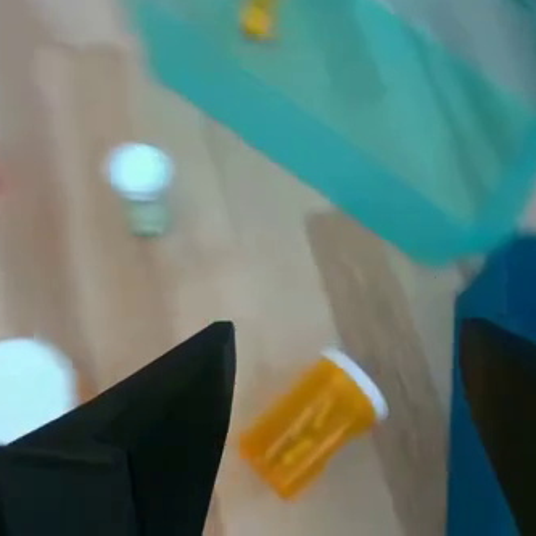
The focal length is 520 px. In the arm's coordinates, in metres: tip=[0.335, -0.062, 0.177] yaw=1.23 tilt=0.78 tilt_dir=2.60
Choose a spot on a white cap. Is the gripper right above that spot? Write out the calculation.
White cap: at (139, 164)
Where the gripper would land: (252, 422)
Gap right in the image ≈ -0.064 m
Gap up in the image ≈ 0.113 m
Image right, in the arm's axes = (cos(yaw), sin(yaw)) = (cos(1.23), sin(1.23)) = (0.334, 0.942)
Image up, in the arm's axes = (-sin(yaw), cos(yaw)) = (-0.942, 0.334)
Move = gap right * image right + gap up * image up = -0.064 * (0.334, 0.942) + 0.113 * (-0.942, 0.334) = (-0.128, -0.023) m
New position = tip + move = (0.335, -0.062) + (-0.128, -0.023) = (0.207, -0.085) m
Distance to move = sqrt((-0.128)^2 + (-0.023)^2) = 0.130 m
Lined up (within 0.02 m)? 0.130 >= 0.02, so no
